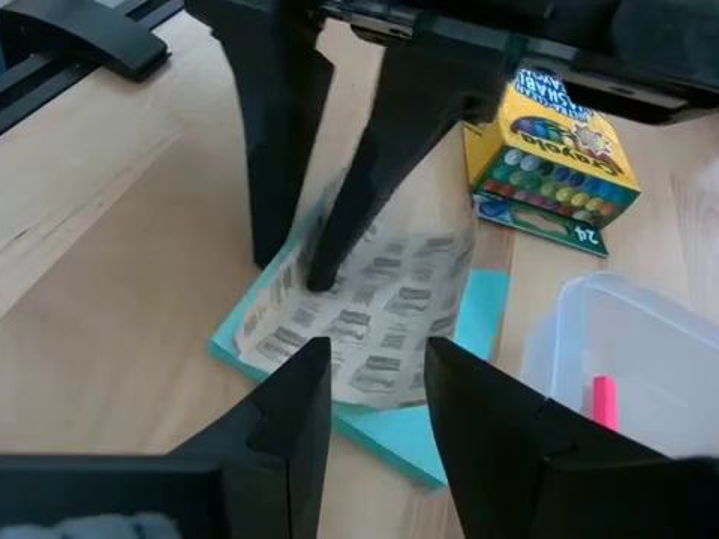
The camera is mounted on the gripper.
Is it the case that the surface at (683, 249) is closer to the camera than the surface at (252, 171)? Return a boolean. false
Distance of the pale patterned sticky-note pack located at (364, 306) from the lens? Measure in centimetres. 16.3 cm
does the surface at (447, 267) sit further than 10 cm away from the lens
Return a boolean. true
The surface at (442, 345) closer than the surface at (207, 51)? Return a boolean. true
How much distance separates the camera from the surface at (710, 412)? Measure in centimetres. 18.3 cm
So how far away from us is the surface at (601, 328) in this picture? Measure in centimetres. 17.2 cm
